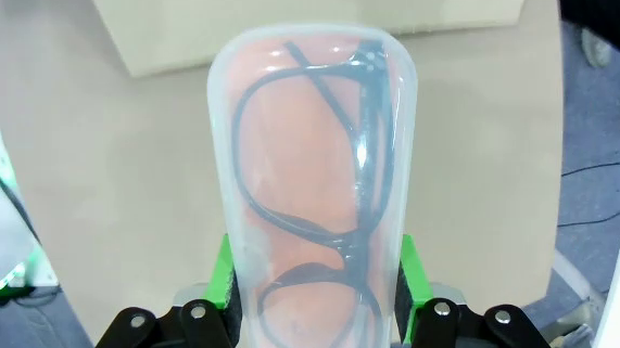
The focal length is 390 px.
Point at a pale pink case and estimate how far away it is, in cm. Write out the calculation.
Location: (314, 160)
Edge pixels: (225, 209), (404, 209)
Span in pixels = 404 - 225 = 179 px
Physical span ≈ 5.6 cm
Distance = focal length · physical span / span in pixels = 390 · 5.6 / 179 = 12.2 cm
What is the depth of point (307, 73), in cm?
10.6
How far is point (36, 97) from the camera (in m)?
0.308
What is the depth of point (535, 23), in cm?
33.8
